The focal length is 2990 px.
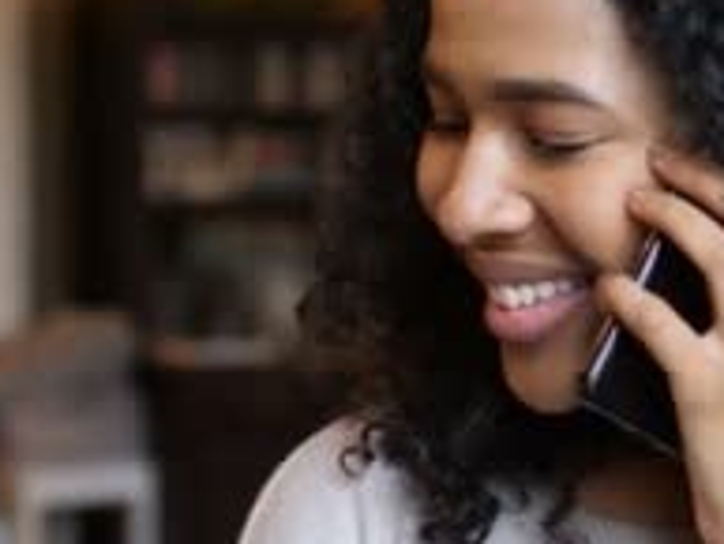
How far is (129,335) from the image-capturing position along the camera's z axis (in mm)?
8639

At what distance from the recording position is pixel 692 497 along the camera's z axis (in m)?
1.57

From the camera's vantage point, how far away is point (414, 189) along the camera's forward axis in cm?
169

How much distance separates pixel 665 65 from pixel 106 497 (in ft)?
23.9

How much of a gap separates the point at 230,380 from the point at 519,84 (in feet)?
23.6

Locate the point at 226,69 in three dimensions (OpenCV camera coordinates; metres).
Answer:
(-0.42, -0.63, 9.24)

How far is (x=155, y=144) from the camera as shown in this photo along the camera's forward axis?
9163 mm

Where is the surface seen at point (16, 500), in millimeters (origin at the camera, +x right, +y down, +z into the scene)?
(-990, 656, 8592)

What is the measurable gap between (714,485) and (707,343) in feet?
0.23

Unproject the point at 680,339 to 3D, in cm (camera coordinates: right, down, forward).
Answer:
(15, 3, 141)

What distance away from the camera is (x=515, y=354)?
1513 millimetres

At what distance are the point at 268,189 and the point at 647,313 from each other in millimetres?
7895

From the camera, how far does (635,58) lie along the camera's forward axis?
4.81 ft

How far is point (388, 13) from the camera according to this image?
66.5 inches

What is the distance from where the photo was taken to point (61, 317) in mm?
8663

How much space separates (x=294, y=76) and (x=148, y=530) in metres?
1.54

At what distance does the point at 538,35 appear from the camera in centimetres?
147

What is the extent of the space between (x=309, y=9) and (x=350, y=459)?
7715 millimetres
